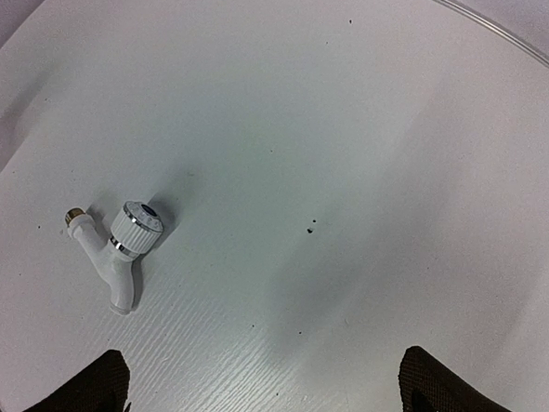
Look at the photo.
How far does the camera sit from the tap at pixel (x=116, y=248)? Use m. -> 0.230m
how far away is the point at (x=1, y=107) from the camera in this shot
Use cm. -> 37.3cm
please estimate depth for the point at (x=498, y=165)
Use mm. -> 229mm
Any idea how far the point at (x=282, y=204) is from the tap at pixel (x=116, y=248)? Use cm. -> 13.7cm
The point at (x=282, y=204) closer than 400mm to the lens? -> yes
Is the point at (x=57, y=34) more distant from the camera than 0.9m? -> no
